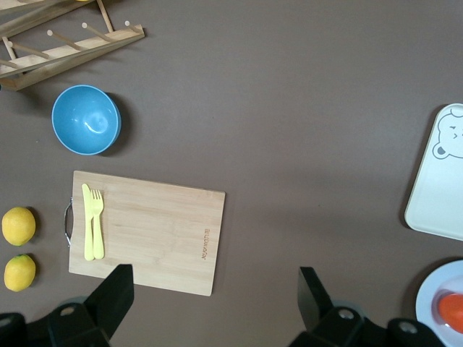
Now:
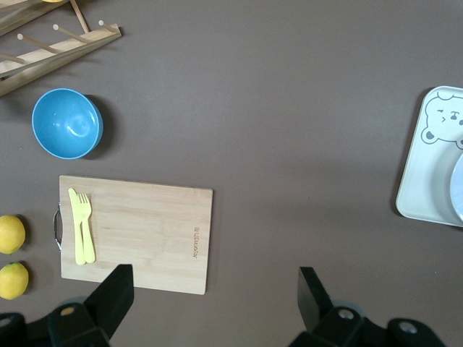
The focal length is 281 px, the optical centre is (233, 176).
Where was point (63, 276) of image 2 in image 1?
[70, 271]
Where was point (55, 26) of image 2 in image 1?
[84, 24]
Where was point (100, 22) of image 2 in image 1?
[127, 23]
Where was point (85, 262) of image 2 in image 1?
[94, 258]
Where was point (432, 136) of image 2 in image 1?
[444, 152]
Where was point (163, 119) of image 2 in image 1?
[181, 121]
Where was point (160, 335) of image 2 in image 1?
[164, 335]
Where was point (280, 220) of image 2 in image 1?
[290, 226]
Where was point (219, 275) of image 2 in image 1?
[226, 277]
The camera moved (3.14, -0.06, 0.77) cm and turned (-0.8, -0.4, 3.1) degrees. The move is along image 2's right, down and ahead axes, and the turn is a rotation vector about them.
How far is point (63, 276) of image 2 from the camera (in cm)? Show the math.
In image 1: (70, 271)
Lens distortion: small
Without the rotation = (70, 271) rotated by (0.8, 0.4, -3.1) degrees = (79, 275)
Parallax in x = 79 - 63 = 16 px
Pixels from centre = 79 - 233 = -154 px
Depth = (focal length · move right - pixels from centre · move ahead) / parallax = (281 · 3.14 - (-154) · 0.77) / 16 = (882.34 - (-118.58)) / 16 = 1000.92 / 16 = 62.6 cm
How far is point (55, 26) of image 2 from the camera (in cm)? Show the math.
In image 1: (84, 24)
Lens distortion: small
Without the rotation = (84, 24) rotated by (0.8, 0.4, -3.1) degrees = (77, 28)
Parallax in x = 77 - 55 = 22 px
Pixels from centre = 77 - 233 = -156 px
Depth = (focal length · move right - pixels from centre · move ahead) / parallax = (281 · 3.14 - (-156) · 0.77) / 22 = (882.34 - (-120.12)) / 22 = 1002.46 / 22 = 45.6 cm
